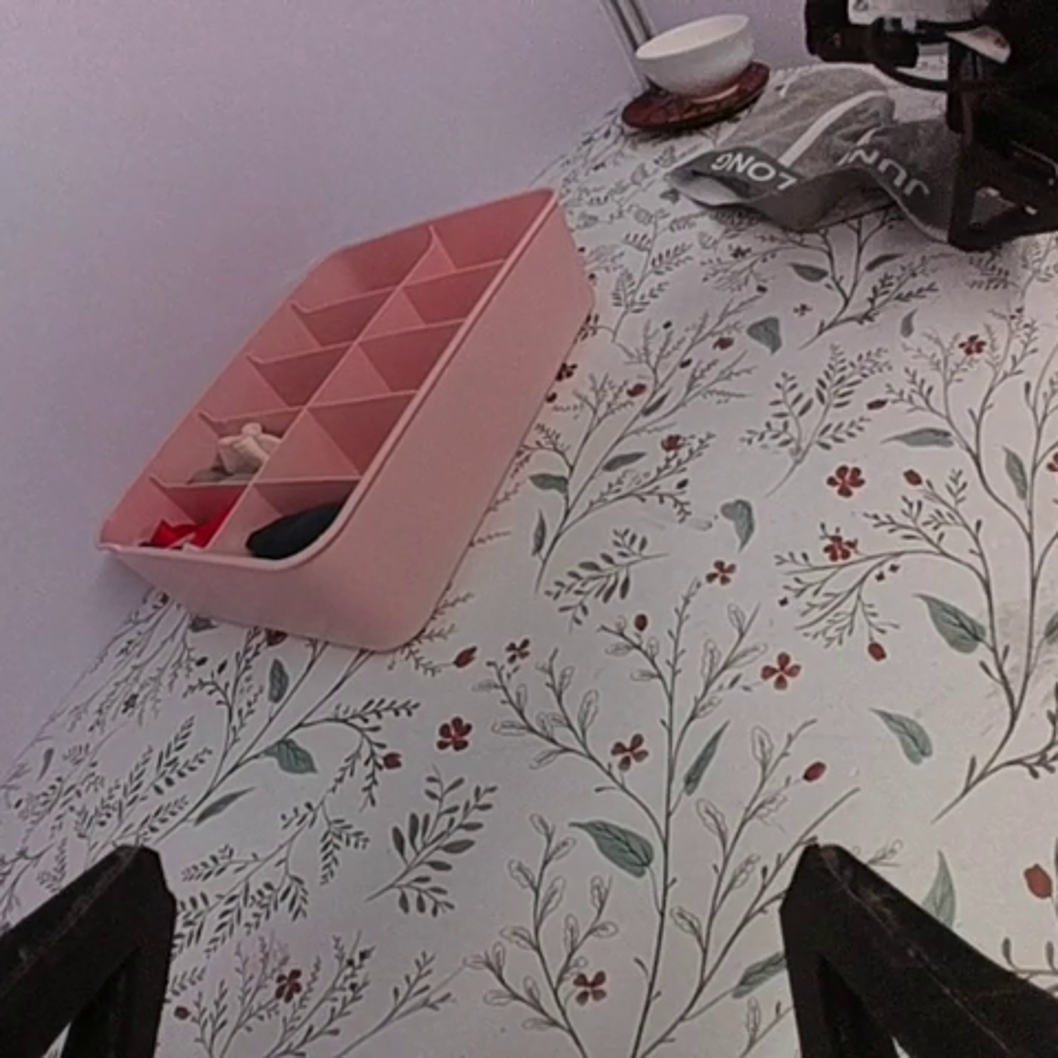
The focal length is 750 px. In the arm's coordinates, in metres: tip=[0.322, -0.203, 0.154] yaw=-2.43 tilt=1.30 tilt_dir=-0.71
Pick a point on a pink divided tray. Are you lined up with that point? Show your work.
Pink divided tray: pixel (450, 386)
Spot straight below the gripper: (709, 1016)
Gap right in the picture ≈ -0.057 m
Gap up in the picture ≈ 0.272 m
Picture right, in the arm's axes = (cos(yaw), sin(yaw)) = (cos(-2.43), sin(-2.43)) = (-0.757, -0.653)
Picture up, in the arm's axes = (-sin(yaw), cos(yaw)) = (0.653, -0.757)
Move = gap right * picture right + gap up * picture up = -0.057 * (-0.757, -0.653) + 0.272 * (0.653, -0.757) = (0.221, -0.169) m
New position = tip + move = (0.322, -0.203) + (0.221, -0.169) = (0.543, -0.372) m
Distance to move = sqrt(0.221^2 + (-0.169)^2) = 0.278 m
Lined up (within 0.02 m)? 0.278 >= 0.02, so no
